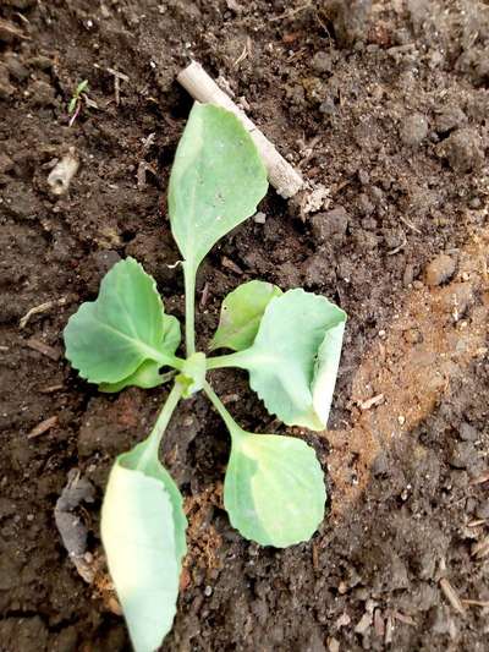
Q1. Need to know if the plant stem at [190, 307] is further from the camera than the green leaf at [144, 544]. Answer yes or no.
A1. yes

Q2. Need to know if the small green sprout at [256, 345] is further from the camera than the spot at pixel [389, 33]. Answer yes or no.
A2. no

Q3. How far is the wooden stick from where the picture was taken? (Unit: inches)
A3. 15.9

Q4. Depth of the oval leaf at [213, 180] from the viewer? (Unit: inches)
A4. 15.1

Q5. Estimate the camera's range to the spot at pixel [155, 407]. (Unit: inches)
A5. 14.5

